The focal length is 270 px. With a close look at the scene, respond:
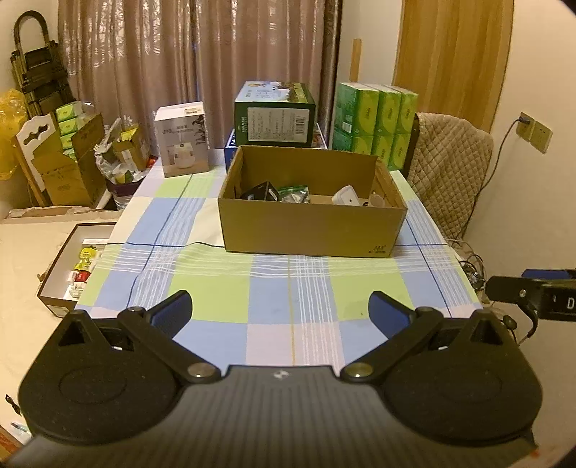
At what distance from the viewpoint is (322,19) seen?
3.801 ft

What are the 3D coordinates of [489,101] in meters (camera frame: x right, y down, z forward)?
(0.815, -0.498, 0.727)

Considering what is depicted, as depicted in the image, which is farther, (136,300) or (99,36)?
(99,36)

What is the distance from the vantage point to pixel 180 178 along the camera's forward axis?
0.722m

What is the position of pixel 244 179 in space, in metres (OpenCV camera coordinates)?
(-0.092, -0.121, 0.653)

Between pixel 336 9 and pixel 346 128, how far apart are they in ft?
3.544

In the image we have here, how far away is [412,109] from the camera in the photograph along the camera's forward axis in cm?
68.3

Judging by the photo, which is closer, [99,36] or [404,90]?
[404,90]

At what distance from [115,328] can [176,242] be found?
0.485m

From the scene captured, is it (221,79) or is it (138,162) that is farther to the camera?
(221,79)

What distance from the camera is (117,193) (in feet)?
3.746

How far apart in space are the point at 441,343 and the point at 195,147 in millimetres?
726

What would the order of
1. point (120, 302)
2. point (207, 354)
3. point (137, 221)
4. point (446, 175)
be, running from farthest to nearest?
point (446, 175)
point (137, 221)
point (120, 302)
point (207, 354)

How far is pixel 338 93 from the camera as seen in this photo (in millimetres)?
650

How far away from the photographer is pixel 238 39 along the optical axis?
1.259m

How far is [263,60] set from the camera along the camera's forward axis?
1.389m

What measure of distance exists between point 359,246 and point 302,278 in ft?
0.419

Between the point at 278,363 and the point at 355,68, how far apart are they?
1166 millimetres

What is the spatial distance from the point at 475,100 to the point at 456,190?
38.0 centimetres

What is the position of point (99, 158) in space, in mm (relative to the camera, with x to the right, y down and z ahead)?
(-852, -330, 1022)

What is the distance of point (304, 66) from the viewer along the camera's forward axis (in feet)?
4.508

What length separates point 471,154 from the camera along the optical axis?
0.824 metres

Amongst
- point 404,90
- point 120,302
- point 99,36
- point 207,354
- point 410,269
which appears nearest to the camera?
point 207,354
